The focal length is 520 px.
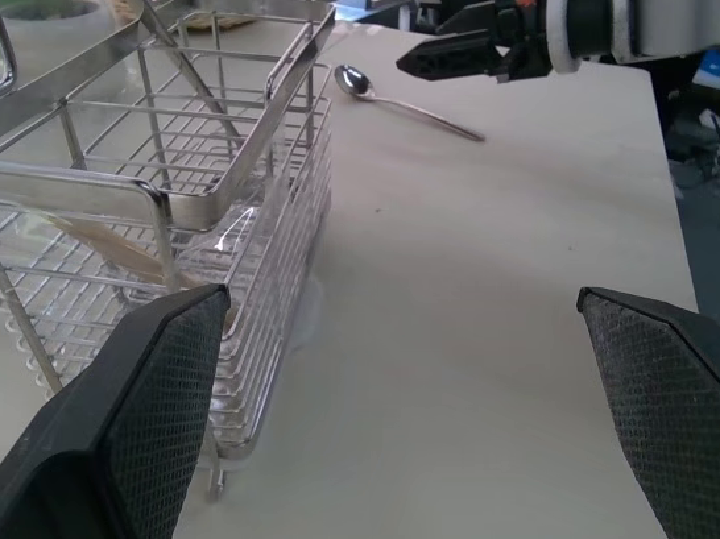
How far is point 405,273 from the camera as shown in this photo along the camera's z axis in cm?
32.5

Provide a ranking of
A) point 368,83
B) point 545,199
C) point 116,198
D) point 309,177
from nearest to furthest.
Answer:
1. point 116,198
2. point 309,177
3. point 545,199
4. point 368,83

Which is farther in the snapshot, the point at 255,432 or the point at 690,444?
the point at 255,432

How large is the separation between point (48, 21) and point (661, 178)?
532mm

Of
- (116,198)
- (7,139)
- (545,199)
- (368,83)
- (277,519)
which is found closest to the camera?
(116,198)

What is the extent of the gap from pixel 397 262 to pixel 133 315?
26.2 cm

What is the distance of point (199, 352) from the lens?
0.09 m

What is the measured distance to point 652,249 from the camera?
0.36m

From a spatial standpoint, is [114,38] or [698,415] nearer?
[698,415]

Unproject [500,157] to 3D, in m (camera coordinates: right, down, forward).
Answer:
(0.122, -0.098, 0.453)

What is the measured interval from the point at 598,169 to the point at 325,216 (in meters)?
0.25

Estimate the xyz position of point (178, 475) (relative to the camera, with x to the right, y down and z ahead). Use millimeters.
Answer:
(-26, 30, 75)

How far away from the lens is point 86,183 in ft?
0.41

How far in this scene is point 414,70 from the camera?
0.36 meters

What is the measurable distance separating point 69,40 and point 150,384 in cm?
47.7

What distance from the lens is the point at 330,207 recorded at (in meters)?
0.38

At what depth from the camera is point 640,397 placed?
0.270ft

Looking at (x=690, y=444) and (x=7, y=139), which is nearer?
(x=690, y=444)

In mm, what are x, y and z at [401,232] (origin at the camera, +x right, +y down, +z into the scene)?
(28, -25, 359)

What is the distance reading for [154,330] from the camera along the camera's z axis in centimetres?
7.3

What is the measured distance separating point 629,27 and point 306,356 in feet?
0.86

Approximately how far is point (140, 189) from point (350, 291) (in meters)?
0.19

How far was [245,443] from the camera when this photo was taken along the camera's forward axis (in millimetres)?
218
